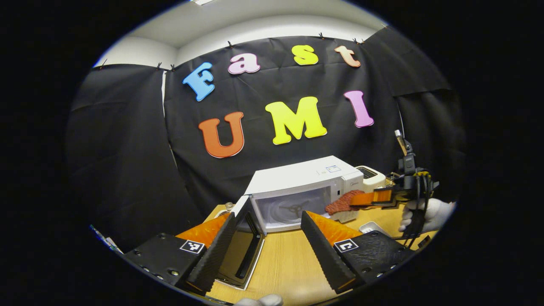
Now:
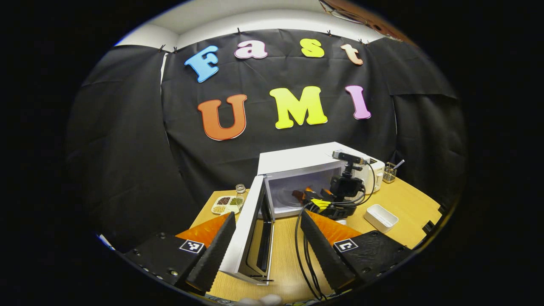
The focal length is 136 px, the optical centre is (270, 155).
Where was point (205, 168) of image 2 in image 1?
[209, 184]
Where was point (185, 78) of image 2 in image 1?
[184, 97]
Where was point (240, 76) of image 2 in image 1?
[236, 92]
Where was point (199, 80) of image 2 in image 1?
[198, 98]
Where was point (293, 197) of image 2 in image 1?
[289, 212]
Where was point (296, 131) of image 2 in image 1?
[294, 145]
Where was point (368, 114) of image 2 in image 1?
[370, 121]
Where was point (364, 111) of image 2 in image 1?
[366, 118]
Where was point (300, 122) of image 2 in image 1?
[298, 136]
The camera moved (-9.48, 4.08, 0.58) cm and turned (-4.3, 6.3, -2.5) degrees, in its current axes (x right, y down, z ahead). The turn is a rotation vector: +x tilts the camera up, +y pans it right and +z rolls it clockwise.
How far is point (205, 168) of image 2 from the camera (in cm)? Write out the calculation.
Match in image 1: (209, 184)
Lens distortion: too large to triangulate
Depth ≈ 76.4 cm
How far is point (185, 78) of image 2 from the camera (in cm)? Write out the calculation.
Match in image 1: (184, 97)
Lens distortion: too large to triangulate
Depth ≈ 62.8 cm
